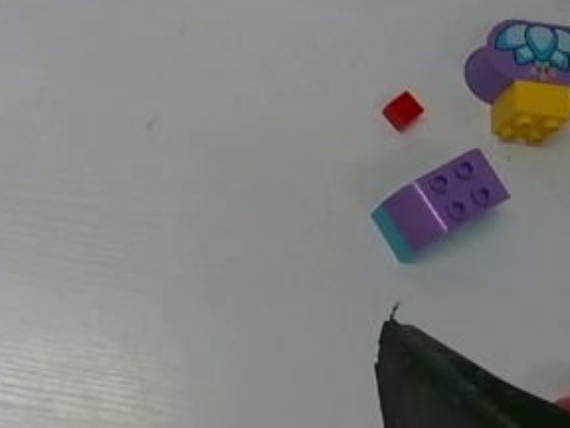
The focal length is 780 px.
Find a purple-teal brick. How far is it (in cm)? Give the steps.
Pixel: (460, 191)
Opposite edges: (396, 228), (494, 172)
Span in pixels = √((494 - 396)² + (228 - 172)²) = 113 px
Real span ≈ 5.8 cm
Distance = focal length × real span / span in pixels = 780 × 5.8 / 113 = 40.0 cm
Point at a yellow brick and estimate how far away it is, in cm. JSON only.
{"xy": [531, 111], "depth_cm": 41.9}
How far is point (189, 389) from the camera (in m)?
0.397
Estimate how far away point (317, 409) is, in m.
0.400
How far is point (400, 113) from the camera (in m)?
0.436
